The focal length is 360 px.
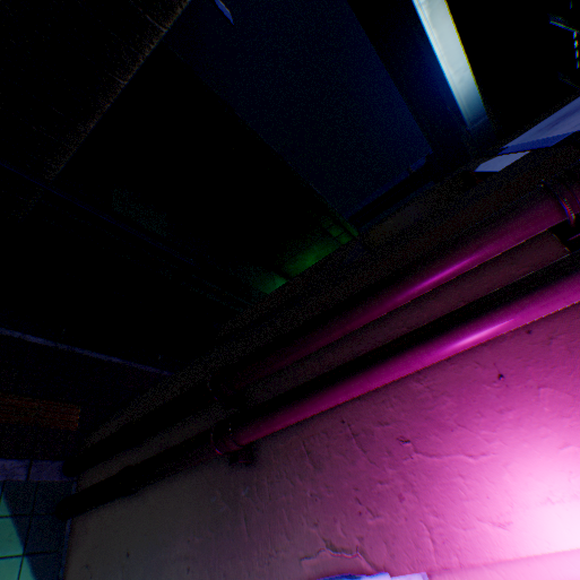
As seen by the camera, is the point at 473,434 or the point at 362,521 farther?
the point at 362,521

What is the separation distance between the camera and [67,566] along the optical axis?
3.76 m

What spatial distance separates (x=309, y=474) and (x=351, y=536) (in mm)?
431

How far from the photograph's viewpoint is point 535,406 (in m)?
1.89

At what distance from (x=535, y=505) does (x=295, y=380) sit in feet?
5.13

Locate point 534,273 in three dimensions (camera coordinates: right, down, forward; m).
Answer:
(1.15, -0.08, 1.79)

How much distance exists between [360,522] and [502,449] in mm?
909

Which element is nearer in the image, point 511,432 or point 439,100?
point 511,432

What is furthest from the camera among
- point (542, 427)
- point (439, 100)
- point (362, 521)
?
point (439, 100)

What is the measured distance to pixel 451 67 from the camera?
14.7 m

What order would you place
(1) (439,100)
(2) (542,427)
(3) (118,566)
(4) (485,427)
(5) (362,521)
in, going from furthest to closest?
(1) (439,100) > (3) (118,566) > (5) (362,521) > (4) (485,427) > (2) (542,427)

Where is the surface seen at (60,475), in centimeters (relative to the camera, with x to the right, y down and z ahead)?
(-271, 218, 415)

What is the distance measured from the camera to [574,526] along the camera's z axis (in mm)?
1652

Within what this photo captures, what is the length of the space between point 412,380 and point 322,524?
3.47ft

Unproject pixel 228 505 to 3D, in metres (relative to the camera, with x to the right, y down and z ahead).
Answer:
(-0.48, 1.66, 2.79)

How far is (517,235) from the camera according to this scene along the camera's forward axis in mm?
1933

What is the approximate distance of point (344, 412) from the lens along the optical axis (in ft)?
8.19

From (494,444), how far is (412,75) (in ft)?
98.3

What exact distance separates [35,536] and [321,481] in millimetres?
3432

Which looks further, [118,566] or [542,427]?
[118,566]

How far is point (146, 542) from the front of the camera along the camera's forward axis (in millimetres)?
3181

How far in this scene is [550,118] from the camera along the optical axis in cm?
419

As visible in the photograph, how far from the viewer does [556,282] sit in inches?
66.9
